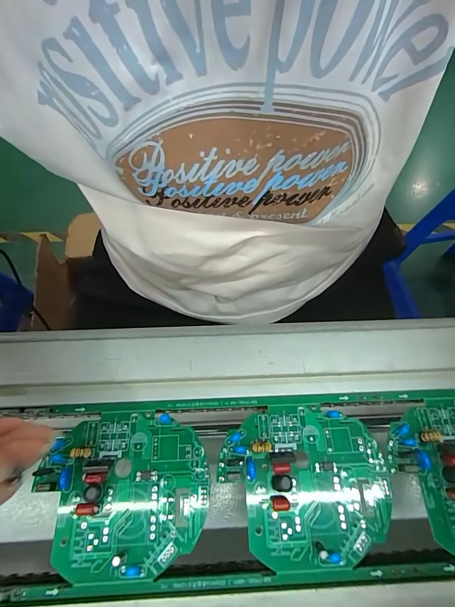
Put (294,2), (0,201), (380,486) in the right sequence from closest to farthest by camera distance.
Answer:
(294,2), (380,486), (0,201)

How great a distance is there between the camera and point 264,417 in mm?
207

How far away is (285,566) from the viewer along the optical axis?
17.3cm

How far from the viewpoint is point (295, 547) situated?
0.580 ft

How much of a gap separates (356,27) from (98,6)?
0.12 meters

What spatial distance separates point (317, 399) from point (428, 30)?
0.20 m

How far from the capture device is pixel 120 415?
0.21 meters

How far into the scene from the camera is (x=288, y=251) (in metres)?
0.29

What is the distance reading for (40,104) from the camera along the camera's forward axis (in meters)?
0.20

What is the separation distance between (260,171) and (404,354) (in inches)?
5.94

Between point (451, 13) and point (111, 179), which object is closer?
point (451, 13)

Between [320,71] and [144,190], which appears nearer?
[320,71]

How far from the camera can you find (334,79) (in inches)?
6.18

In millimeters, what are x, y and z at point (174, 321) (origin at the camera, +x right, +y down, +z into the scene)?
(-82, 27, 508)

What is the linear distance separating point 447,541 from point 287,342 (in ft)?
0.45

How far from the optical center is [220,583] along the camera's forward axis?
16.9 centimetres

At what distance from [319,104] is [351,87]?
0.055 feet

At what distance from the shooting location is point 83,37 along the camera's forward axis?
151 mm

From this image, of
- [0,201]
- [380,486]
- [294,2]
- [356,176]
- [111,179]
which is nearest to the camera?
[294,2]

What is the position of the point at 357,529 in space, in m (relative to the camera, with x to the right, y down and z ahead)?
(0.072, 0.125, 0.180)

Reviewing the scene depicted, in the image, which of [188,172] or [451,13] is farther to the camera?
[188,172]

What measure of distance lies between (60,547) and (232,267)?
22.5 centimetres

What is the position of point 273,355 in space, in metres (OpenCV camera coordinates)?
(0.030, 0.033, 0.213)
